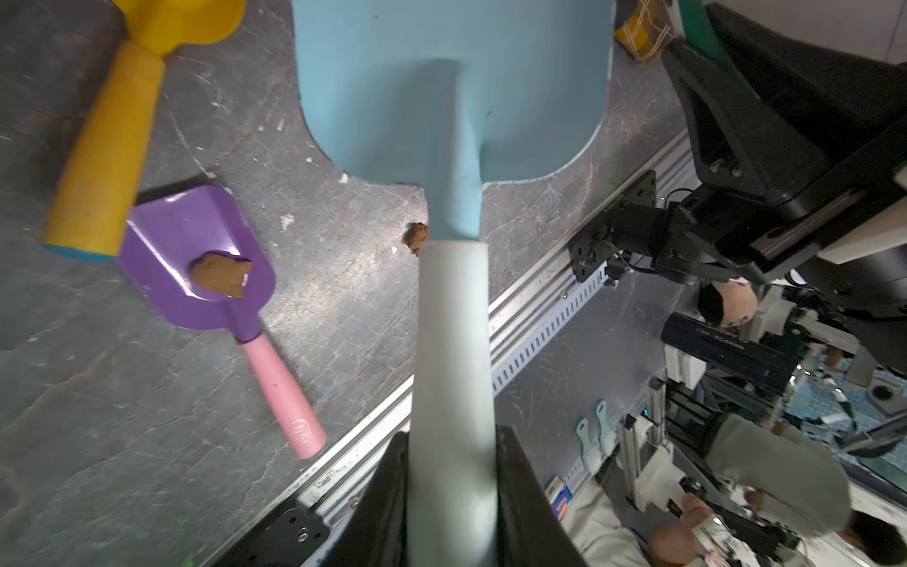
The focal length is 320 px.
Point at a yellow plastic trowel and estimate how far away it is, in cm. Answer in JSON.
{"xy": [102, 174], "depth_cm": 14.8}
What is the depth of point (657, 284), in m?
0.617
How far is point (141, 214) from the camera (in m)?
0.183
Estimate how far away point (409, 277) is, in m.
0.304
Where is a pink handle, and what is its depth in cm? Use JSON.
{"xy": [291, 408], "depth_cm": 23.6}
